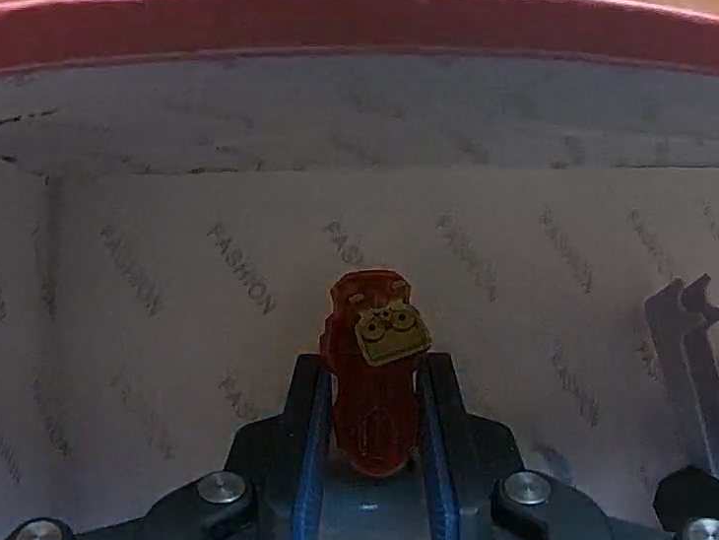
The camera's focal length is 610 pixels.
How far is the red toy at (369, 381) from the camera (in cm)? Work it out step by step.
Real size ≈ 4.2 cm
Endpoints: (359, 473), (383, 269)
Size in pixels = √((383 - 359)² + (473 - 269)²) = 205 px
Depth = focal length · real size / size in pixels = 610 · 4.2 / 205 = 12.5 cm
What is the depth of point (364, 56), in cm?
6.9
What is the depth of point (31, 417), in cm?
11.6
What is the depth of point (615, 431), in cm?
14.6
